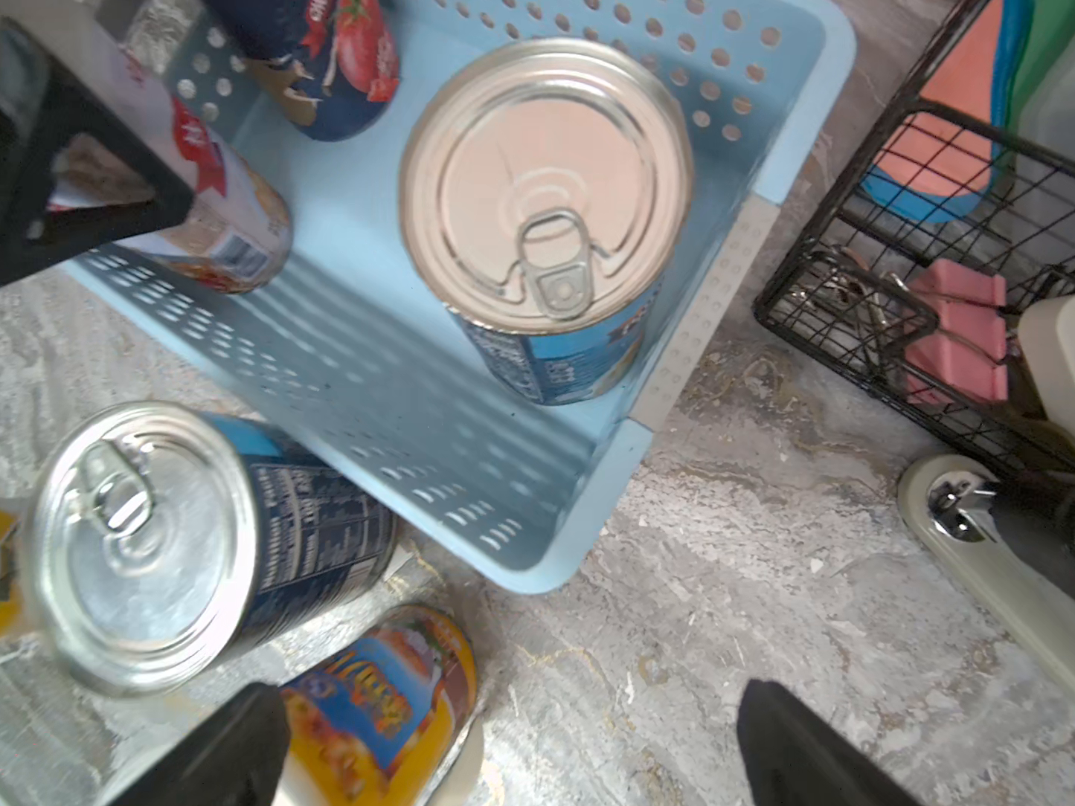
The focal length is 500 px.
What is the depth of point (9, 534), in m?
0.229
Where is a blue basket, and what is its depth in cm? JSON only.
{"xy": [339, 347], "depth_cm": 27.3}
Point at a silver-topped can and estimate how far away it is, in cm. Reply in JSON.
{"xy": [547, 164], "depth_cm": 14.9}
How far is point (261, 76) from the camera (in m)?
0.241
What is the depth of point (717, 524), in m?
0.234
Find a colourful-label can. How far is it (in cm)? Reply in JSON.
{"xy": [379, 706], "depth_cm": 16.2}
